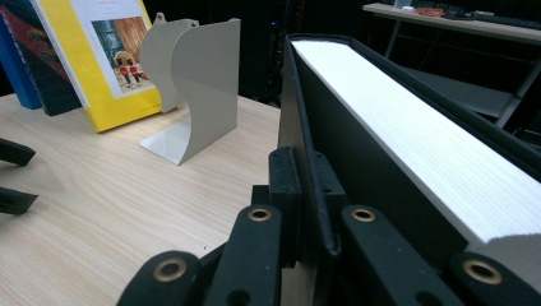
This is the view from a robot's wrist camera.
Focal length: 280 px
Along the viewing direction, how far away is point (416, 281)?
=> Roughly 4.8 cm from the viewpoint.
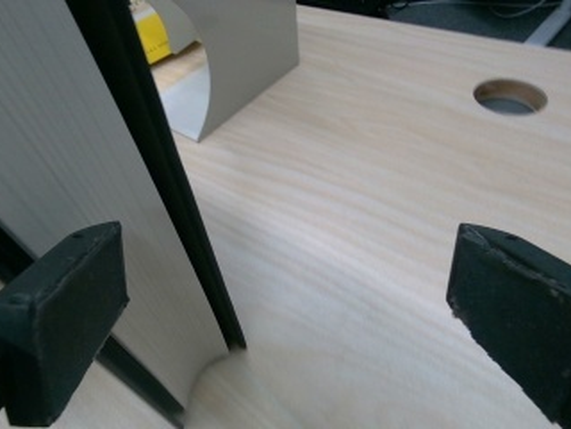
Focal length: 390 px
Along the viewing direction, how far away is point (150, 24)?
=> Roughly 37.5 cm from the viewpoint.
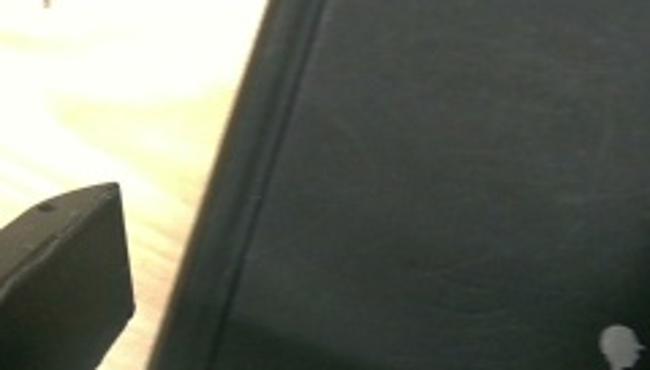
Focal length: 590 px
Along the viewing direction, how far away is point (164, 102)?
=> Roughly 14.3 cm from the viewpoint.
